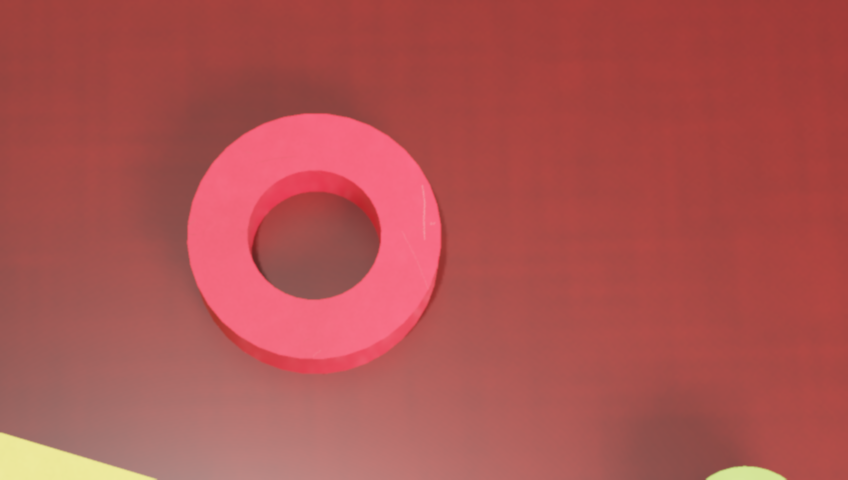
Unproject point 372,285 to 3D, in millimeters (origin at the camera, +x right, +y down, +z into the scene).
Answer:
(-12, 11, 521)

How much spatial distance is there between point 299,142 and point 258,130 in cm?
1.0

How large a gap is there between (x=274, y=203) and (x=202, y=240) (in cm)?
2.7

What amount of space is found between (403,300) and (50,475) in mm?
174

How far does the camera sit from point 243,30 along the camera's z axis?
556 millimetres

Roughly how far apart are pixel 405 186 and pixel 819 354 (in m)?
0.11

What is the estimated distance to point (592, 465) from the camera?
531 millimetres

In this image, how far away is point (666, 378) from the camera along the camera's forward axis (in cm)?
53.7

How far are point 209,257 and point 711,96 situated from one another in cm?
13.4

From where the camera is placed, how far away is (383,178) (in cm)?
52.8

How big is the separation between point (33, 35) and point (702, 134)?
171mm

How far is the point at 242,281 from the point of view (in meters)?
0.52

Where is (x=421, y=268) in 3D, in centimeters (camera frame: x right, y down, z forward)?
(-0.1, 0.7, 52.2)

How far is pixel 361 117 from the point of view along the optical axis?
0.55m

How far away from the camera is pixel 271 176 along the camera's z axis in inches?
20.75

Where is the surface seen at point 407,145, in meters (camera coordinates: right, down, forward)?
(-0.004, -0.024, 0.550)

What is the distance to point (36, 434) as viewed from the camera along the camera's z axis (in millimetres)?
529

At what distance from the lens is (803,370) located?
0.54m
